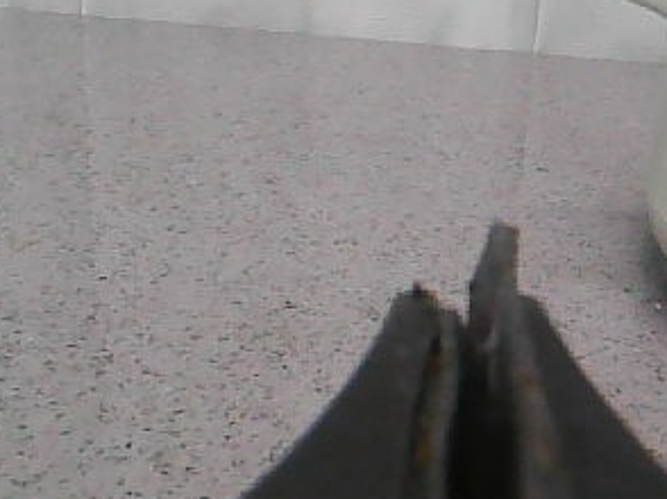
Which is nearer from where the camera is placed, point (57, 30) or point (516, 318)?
point (516, 318)

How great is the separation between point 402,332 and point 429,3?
0.69 m

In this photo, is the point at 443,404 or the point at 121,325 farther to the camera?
the point at 121,325

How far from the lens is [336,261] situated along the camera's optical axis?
1.391ft

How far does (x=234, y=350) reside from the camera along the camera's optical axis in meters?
0.36

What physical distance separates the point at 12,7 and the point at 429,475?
77.7cm

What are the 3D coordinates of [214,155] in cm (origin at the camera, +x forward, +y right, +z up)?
(53.7, -5.6, 4.5)

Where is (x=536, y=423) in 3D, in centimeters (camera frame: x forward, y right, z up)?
(9.2, 1.7, -1.4)

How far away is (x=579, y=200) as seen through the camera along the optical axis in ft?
1.62

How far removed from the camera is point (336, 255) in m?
0.43

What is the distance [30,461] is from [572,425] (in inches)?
9.36

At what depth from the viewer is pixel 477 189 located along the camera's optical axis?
19.74 inches

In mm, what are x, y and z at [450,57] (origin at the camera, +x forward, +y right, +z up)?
(745, 78, 130)

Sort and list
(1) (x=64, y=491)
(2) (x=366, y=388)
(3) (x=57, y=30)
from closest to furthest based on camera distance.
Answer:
(2) (x=366, y=388), (1) (x=64, y=491), (3) (x=57, y=30)

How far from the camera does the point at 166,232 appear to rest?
44.7 cm

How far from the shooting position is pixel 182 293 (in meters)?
0.40

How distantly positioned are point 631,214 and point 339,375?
193 mm

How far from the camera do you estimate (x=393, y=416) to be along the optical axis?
0.311 ft

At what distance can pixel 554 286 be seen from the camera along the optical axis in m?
0.41

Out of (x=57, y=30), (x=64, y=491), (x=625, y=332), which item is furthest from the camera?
(x=57, y=30)

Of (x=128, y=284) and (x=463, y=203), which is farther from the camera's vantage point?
(x=463, y=203)

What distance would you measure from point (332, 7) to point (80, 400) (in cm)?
50.6

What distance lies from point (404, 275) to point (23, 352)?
13.3 centimetres
